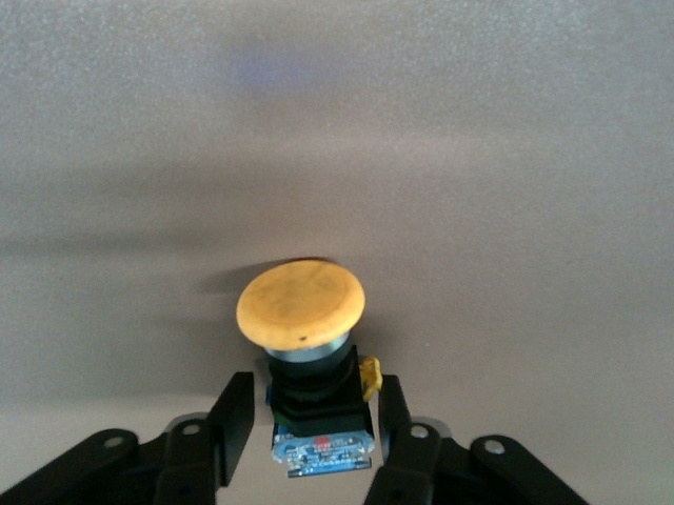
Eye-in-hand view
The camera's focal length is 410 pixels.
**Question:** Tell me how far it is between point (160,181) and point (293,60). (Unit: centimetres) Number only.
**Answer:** 5.3

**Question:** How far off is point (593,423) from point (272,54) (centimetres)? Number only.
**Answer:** 20.6

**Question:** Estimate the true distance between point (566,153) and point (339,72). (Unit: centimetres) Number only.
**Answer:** 7.4

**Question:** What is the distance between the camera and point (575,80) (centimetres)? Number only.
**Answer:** 11.5

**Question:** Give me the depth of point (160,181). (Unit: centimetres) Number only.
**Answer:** 12.2

